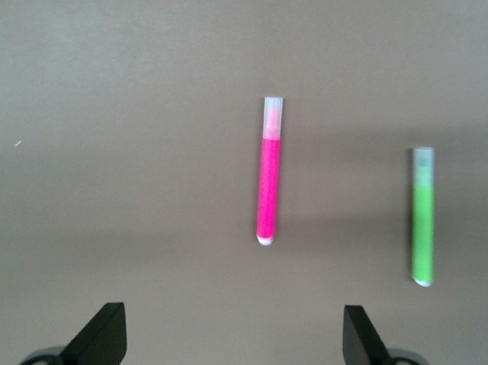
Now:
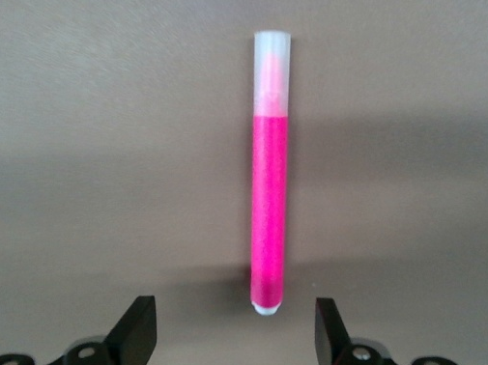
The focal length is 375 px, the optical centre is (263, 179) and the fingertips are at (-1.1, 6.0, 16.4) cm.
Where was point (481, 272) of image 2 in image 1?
[381, 226]
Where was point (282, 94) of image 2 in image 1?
[278, 127]
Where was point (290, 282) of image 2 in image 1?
[278, 227]
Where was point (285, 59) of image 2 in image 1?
[280, 110]
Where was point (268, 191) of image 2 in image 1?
[268, 178]
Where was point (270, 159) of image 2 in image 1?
[270, 161]
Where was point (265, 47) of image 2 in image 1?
[269, 105]
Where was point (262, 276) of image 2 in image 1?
[263, 224]
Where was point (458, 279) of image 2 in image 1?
[369, 230]
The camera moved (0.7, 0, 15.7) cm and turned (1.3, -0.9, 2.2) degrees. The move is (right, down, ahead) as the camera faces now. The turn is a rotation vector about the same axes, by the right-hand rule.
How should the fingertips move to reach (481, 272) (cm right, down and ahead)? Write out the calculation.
In image 1: (381, 226)
Lens distortion: small
Without the rotation = (381, 226) rotated by (-1.3, 0.9, -2.2) degrees = (390, 230)
Shift in x = 390 - 481 = -91 px
Pixels from centre = 390 - 263 = 127 px
Depth = (focal length × move right - pixels from centre × move ahead) / shift = (375 × 0.7 - 127 × 15.7) / (-91) = (262.5 - 1993.9) / (-91) = -1731.4 / (-91) = 19.0 cm
Right of the camera ≈ 11.2 cm
Down from the camera ≈ 4.8 cm
Offset = (right, down, depth) - fingertips = (11.2, 4.8, 19.0) - (-1.1, 6.0, 16.4) = (12.3, -1.2, 2.6) cm
Between the fingers? no
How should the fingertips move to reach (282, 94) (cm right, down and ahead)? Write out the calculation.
In image 1: (278, 127)
Lens distortion: small
Without the rotation = (278, 127) rotated by (-1.3, 0.9, -2.2) degrees = (282, 135)
Shift in y = 135 - 94 = 41 px
Pixels from centre = 135 - 179 = -44 px
Depth = (focal length × move down - pixels from centre × move ahead) / shift = (375 × 0 - (-44) × 15.7) / 41 = (0 - (-690.8)) / 41 = 690.8 / 41 = 16.8 cm
Right of the camera = (x - centre x) × depth / focal length = (282 - 263) × 16.8 / 375 = 0.9 cm
Down from the camera = (y - centre y) × depth / focal length = (94 - 179) × 16.8 / 375 = -3.8 cm
Offset = (right, down, depth) - fingertips = (0.9, -3.8, 16.8) - (-1.1, 6.0, 16.4) = (2.0, -9.8, 0.4) cm
Between the fingers? no
